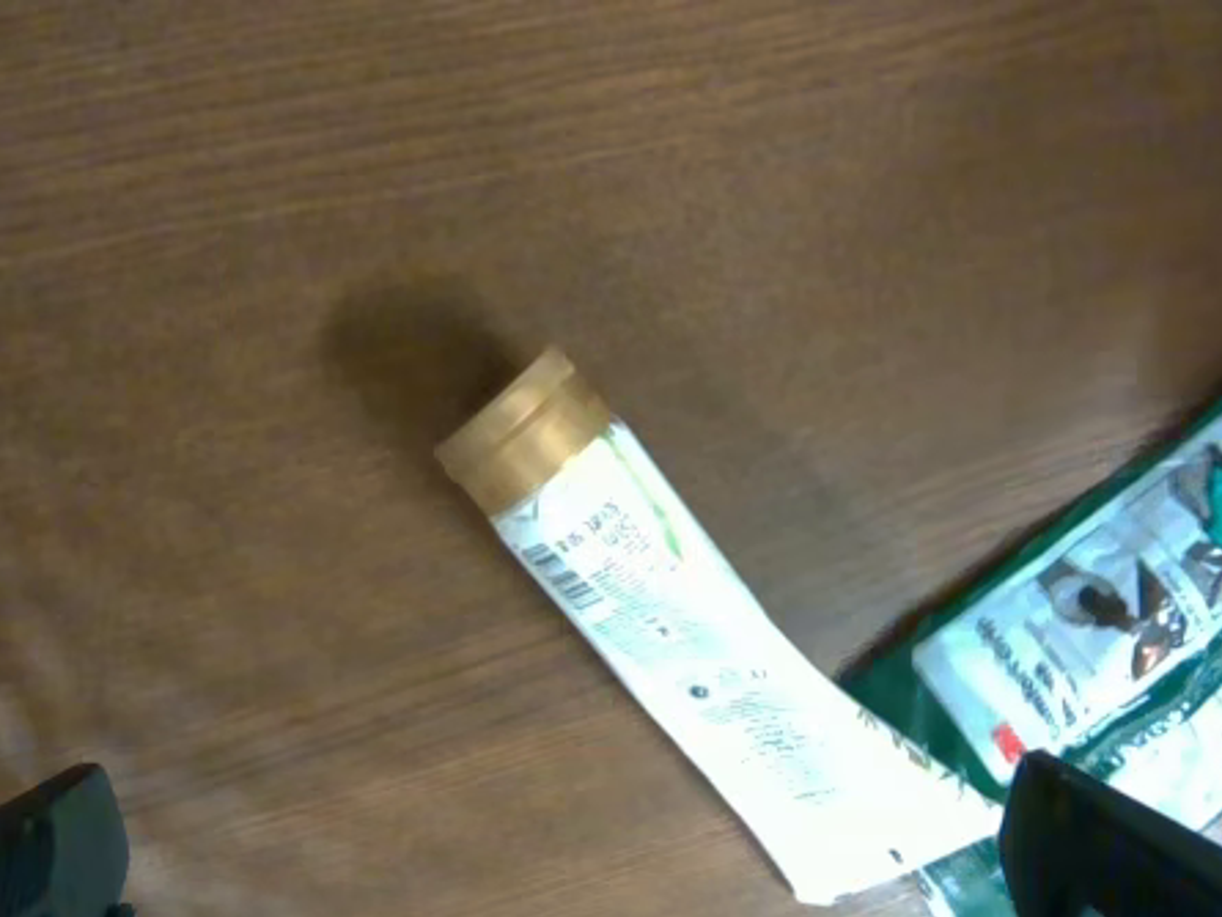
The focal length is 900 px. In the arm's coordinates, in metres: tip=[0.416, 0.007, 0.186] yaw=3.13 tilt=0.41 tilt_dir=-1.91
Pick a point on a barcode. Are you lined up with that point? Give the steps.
Barcode: at (575, 588)
Where the gripper would land: (481, 557)
Offset right in the image ~ 0.025 m
Offset up in the image ~ -0.004 m
Image right, in the arm's axes = (cos(yaw), sin(yaw)) = (cos(3.13), sin(3.13)) = (-1.000, 0.012)
Image up, in the arm's axes = (-sin(yaw), cos(yaw)) = (-0.012, -1.000)
Move = offset right * image right + offset up * image up = 0.025 * (-1.000, 0.012) + (-0.004) * (-0.012, -1.000) = (-0.025, 0.004) m
Goal = tip + move = (0.416, 0.007) + (-0.025, 0.004) = (0.391, 0.011) m
Distance to move = sqrt((-0.025)**2 + 0.004**2) = 0.025 m
Lined up (within 0.02 m)? 0.025 >= 0.02, so no
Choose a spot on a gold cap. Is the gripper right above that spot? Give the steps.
Gold cap: at (545, 421)
Where the gripper would land: (481, 557)
Offset right in the image ~ 0.015 m
Offset up in the image ~ 0.043 m
Image right, in the arm's axes = (cos(yaw), sin(yaw)) = (cos(3.13), sin(3.13)) = (-1.000, 0.012)
Image up, in the arm's axes = (-sin(yaw), cos(yaw)) = (-0.012, -1.000)
Move = offset right * image right + offset up * image up = 0.015 * (-1.000, 0.012) + 0.043 * (-0.012, -1.000) = (-0.016, -0.043) m
Goal = tip + move = (0.416, 0.007) + (-0.016, -0.043) = (0.400, -0.036) m
Distance to move = sqrt((-0.016)**2 + (-0.043)**2) = 0.046 m
Lined up (within 0.02 m)? 0.046 >= 0.02, so no
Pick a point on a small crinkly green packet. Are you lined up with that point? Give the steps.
Small crinkly green packet: at (1198, 619)
Where the gripper would land: (481, 557)
Offset right in the image ~ 0.260 m
Offset up in the image ~ -0.024 m
Image right, in the arm's axes = (cos(yaw), sin(yaw)) = (cos(3.13), sin(3.13)) = (-1.000, 0.012)
Image up, in the arm's axes = (-sin(yaw), cos(yaw)) = (-0.012, -1.000)
Move = offset right * image right + offset up * image up = 0.260 * (-1.000, 0.012) + (-0.024) * (-0.012, -1.000) = (-0.260, 0.027) m
Goal = tip + move = (0.416, 0.007) + (-0.260, 0.027) = (0.156, 0.034) m
Distance to move = sqrt((-0.260)**2 + 0.027**2) = 0.261 m
Lined up (within 0.02 m)? 0.261 >= 0.02, so no
